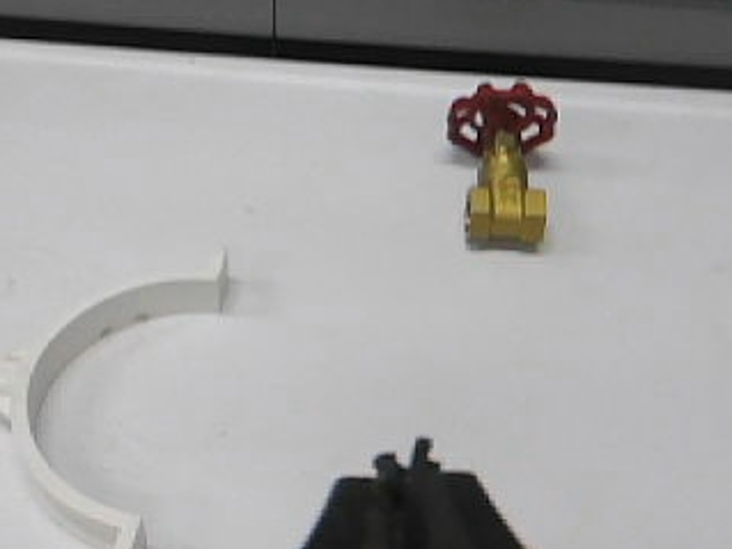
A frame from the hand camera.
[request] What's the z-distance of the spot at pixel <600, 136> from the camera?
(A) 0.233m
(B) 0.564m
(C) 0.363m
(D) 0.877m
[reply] B
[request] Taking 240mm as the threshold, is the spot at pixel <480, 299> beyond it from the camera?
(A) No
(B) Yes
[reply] B
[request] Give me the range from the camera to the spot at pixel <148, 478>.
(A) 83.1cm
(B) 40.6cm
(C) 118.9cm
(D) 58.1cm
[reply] B
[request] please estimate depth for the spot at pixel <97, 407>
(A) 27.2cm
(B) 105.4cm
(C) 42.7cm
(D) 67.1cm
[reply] C
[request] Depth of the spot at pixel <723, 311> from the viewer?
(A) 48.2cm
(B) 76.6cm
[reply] A
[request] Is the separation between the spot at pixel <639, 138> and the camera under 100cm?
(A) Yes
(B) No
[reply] A
